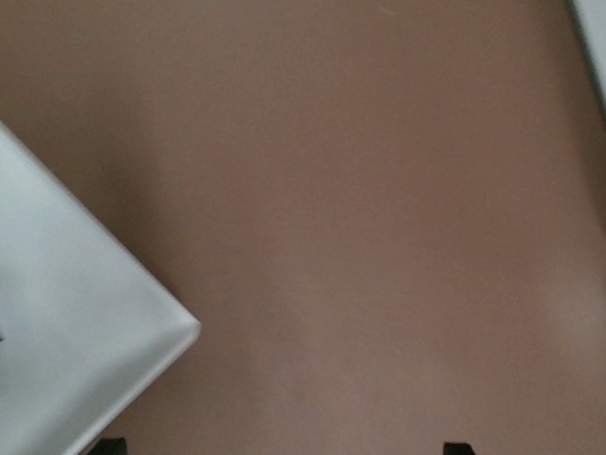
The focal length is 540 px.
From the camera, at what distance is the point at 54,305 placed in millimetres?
379

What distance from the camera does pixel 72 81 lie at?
0.47 meters

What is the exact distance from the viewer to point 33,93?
0.47 m

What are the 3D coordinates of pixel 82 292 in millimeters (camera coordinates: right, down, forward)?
(-156, 46, 384)

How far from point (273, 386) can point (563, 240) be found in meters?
0.31

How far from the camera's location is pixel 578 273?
0.50 meters

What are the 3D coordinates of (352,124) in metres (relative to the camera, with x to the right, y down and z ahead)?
(0.046, -0.094, 0.499)

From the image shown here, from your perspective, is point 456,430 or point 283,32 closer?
point 456,430

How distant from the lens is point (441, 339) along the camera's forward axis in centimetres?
47.4

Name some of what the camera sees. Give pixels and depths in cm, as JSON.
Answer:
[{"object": "drawer floor", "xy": [32, 397], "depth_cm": 36.5}]

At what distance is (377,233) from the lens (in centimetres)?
48.4

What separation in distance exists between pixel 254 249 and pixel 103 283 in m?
0.13

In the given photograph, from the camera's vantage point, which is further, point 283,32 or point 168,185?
point 283,32

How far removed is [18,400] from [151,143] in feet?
0.75

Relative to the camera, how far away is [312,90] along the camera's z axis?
1.642 ft

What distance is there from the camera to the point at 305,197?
48.1 centimetres

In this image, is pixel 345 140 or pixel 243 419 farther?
pixel 345 140

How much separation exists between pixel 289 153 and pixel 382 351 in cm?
19.5
